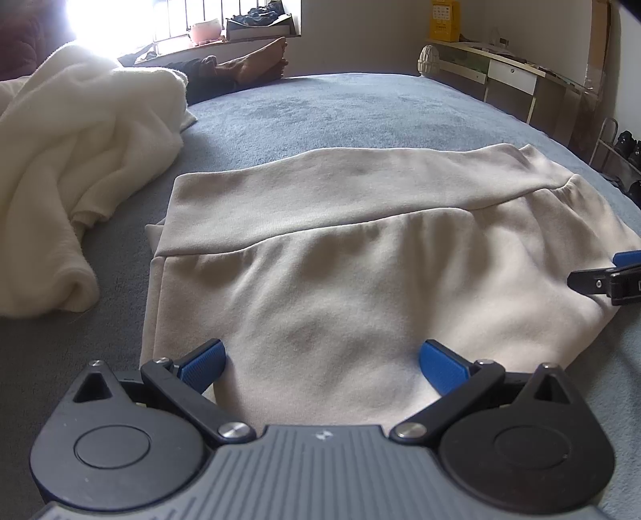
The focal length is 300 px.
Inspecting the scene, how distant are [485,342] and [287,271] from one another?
118 mm

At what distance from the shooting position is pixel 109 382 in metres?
0.070

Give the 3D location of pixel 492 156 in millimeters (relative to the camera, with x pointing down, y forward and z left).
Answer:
(-130, 272, -186)

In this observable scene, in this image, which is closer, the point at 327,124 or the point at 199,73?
the point at 327,124

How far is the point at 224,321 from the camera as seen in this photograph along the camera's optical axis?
15.6cm

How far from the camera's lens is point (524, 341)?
0.457 ft

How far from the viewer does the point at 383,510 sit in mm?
39

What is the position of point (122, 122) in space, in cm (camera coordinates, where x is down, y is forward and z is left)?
(-19.7, 28.2, 25.6)

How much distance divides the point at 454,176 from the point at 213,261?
204mm

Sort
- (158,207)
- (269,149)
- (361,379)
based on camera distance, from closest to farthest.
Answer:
(361,379) < (158,207) < (269,149)

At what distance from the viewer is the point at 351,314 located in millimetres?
154

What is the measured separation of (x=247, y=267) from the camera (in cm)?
17.4

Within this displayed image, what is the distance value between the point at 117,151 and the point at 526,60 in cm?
190.2

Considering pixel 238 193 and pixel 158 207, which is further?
pixel 158 207

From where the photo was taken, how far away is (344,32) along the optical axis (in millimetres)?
1172

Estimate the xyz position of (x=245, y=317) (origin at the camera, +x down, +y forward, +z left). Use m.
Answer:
(0.022, 0.156, 0.041)

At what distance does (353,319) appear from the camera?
0.501 ft

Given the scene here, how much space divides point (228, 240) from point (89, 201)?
0.608 feet

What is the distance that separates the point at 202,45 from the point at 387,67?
0.993m

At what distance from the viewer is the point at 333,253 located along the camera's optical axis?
175mm

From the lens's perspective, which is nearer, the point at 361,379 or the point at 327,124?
the point at 361,379

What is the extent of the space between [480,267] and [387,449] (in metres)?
0.162

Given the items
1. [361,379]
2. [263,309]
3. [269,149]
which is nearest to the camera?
[361,379]
